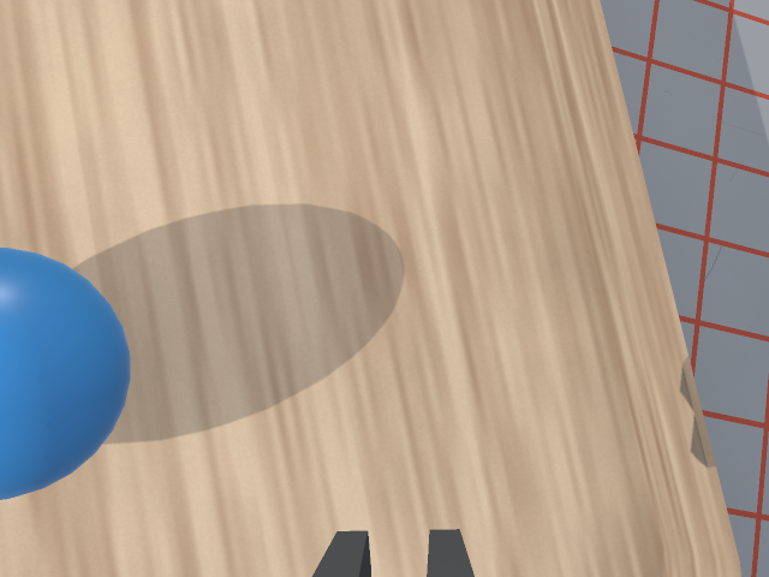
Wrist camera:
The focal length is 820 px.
### How much do the fingers need to go left or right to get in line with the ball (mm)?
Around 66 mm left.

### How much do the fingers need to go left or right to get in line with the tray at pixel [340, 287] (mm)?
Around 21 mm left.

### How much do the fingers need to go left or right to get in line with the spot at pixel [125, 73] (mm)?
Around 73 mm left.

### How much do the fingers need to go left or right to get in line with the spot at pixel [429, 289] (mm)?
Around 1 mm right.

### Where is the ball vertically relative to where my hand is pointing, in the wrist camera image (mm)?
11 mm up in the wrist view.

### What is the projected distance from the fingertips to the ball along the approach direction (mm)?
Approx. 32 mm.

### wrist cam: the spot at pixel [125, 73] above or below the jaws' center line, how far
Use mm.
Looks like 47 mm up.

